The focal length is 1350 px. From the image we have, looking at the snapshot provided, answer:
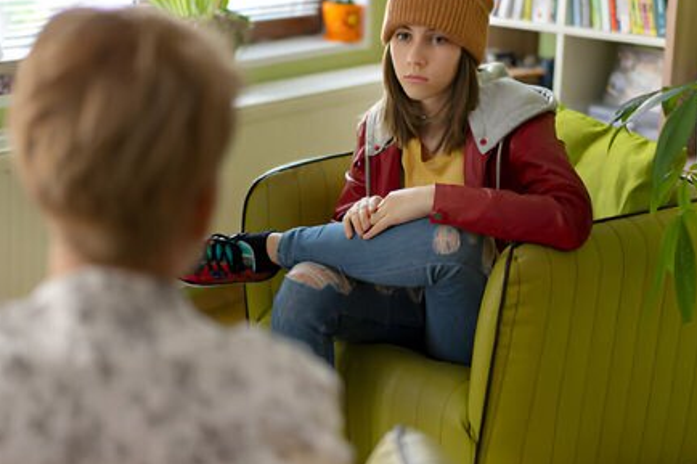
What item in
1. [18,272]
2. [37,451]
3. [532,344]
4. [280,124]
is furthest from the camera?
[280,124]

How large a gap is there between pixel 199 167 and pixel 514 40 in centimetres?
366

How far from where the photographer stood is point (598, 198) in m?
2.71

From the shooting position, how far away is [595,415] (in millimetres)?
2469

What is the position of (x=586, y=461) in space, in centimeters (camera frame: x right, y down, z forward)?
(44, 42, 249)

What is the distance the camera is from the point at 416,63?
2478mm

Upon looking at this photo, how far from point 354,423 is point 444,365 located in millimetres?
227

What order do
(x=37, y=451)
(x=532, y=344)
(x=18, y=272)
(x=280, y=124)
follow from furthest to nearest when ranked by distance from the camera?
(x=280, y=124) → (x=18, y=272) → (x=532, y=344) → (x=37, y=451)

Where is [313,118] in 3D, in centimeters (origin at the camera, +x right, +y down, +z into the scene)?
(-11, -35, 420)

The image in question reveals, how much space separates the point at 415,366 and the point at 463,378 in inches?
4.0

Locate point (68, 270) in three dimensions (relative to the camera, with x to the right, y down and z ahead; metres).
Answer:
(-0.20, 0.03, 0.95)

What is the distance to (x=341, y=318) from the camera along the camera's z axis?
2504 millimetres

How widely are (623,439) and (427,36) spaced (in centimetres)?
84

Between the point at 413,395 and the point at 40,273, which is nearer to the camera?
the point at 413,395

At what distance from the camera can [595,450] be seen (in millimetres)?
2499

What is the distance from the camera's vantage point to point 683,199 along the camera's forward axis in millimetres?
2257

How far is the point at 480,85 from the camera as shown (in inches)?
99.8

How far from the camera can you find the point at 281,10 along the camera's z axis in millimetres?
4567

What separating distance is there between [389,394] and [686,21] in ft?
5.81

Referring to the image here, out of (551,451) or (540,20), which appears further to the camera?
(540,20)

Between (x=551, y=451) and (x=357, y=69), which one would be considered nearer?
(x=551, y=451)

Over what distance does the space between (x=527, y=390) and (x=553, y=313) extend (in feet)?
0.47

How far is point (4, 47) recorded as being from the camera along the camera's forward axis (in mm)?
3688
